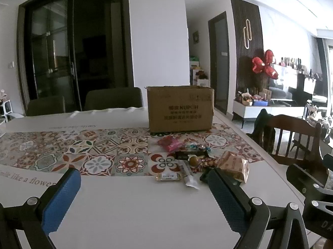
| the shiny copper bag at (233, 165) or the pink packet at (169, 142) in front | The shiny copper bag. |
| depth order the cardboard box at (180, 109) vs the small biscuit pack at (168, 176) - farther | The cardboard box. |
